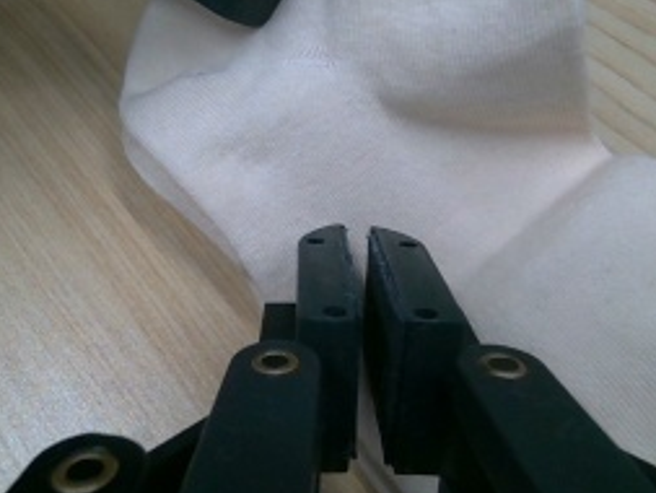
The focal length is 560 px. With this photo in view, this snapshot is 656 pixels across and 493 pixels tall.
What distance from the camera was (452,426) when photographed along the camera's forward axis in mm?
73

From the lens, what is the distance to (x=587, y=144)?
10.9cm

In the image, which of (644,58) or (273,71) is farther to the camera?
(644,58)

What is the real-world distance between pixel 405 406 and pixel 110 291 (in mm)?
72

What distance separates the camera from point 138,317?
11.5cm

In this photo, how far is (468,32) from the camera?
98mm

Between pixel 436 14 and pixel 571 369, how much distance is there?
0.063 m

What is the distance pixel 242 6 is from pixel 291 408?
2.90 inches

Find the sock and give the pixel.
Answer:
(410,102)

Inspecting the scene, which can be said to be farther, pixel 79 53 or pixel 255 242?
pixel 79 53

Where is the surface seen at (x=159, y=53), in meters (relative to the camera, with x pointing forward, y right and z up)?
(0.121, -0.036, 0.042)

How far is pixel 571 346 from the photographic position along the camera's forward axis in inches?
3.58

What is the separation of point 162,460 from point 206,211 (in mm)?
54

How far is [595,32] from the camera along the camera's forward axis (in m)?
0.150

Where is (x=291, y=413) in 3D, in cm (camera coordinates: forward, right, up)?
(6.0, -0.4, -1.8)

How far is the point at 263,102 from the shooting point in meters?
0.110

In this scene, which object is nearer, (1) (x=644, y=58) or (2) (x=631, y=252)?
(2) (x=631, y=252)

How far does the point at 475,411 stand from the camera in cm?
6.2
